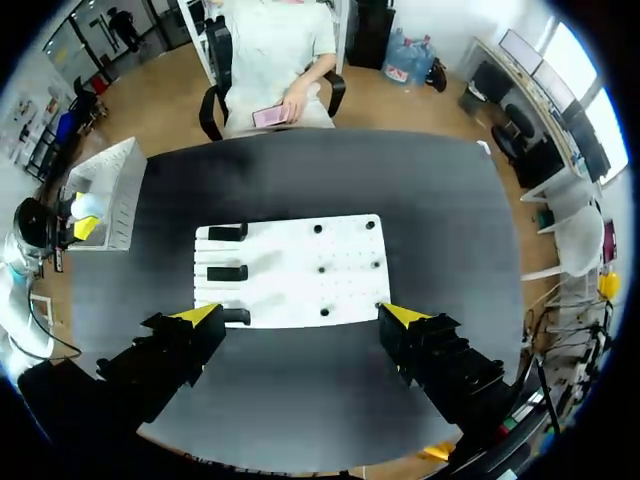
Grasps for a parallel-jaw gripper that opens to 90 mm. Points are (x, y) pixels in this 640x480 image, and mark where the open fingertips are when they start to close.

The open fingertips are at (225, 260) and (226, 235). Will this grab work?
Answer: No

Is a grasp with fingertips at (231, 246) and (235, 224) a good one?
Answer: Yes

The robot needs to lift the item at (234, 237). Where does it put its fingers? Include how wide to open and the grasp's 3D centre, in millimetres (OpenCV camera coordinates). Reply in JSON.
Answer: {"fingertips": [[230, 249], [232, 222]], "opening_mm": 42, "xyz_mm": [-116, 3, 306]}

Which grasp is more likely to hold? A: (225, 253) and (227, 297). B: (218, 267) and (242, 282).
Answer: A

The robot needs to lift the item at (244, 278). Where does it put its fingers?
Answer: [[230, 261], [231, 289]]

